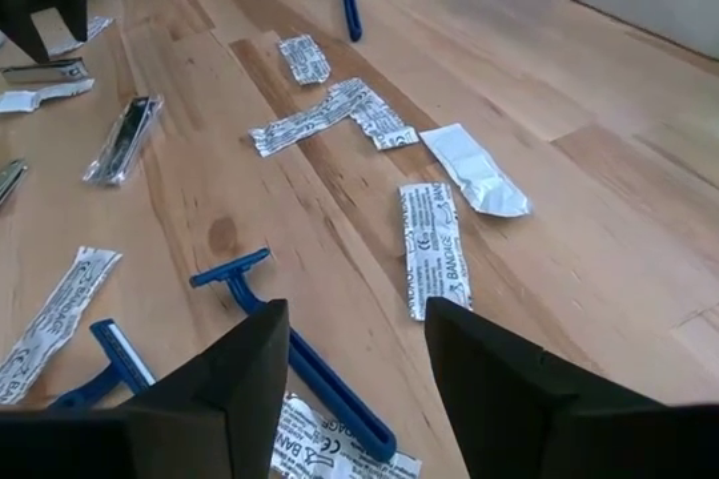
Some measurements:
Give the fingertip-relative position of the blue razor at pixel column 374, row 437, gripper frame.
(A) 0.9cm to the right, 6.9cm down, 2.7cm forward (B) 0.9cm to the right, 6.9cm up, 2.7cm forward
A
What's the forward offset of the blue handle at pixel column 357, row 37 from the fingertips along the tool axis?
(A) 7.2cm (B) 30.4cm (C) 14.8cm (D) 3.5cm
B
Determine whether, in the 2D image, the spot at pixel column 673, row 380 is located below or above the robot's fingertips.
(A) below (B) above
A
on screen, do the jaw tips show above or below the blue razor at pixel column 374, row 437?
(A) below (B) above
B
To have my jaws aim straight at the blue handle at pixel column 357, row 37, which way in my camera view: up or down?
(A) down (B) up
B
